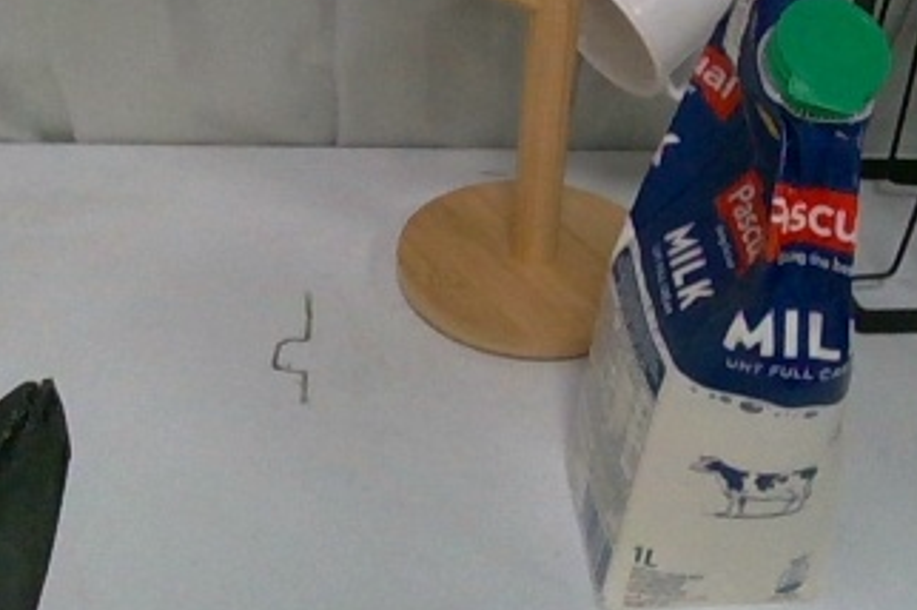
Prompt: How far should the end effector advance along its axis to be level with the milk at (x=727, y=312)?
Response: 0.16 m

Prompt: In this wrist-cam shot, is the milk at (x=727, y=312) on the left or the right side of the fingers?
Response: right

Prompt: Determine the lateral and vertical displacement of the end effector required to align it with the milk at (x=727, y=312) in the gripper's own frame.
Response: right: 0.08 m and down: 0.12 m

